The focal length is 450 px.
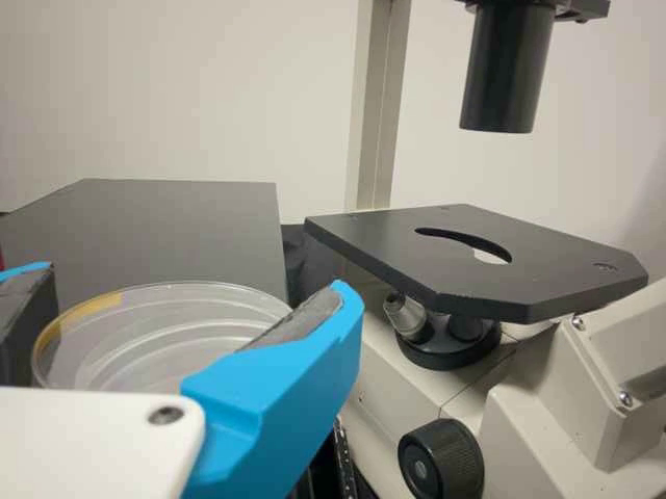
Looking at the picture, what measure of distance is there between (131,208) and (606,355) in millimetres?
389

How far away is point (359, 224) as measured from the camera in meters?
0.332

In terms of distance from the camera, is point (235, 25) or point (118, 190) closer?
point (118, 190)

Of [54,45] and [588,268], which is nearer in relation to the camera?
[588,268]

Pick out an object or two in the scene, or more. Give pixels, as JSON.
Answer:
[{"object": "clear lid", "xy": [157, 331]}]

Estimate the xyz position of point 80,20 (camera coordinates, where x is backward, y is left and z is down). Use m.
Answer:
(-0.812, 0.439, -0.409)

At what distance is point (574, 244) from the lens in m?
0.311

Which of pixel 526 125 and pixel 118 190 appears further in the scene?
pixel 118 190

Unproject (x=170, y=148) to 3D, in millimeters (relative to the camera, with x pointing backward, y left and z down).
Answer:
(-901, 313, -203)

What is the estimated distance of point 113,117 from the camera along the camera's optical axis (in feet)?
2.864

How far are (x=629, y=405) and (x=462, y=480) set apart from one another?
0.292 ft

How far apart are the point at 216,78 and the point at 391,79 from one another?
23.02 inches

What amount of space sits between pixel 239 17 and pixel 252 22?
23 mm

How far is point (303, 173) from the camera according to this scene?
0.946 meters

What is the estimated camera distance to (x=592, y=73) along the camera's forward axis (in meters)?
0.524

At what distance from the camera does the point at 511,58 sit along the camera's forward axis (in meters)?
0.253

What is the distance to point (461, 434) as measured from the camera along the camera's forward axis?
0.252 metres

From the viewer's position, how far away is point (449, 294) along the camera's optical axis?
8.67 inches
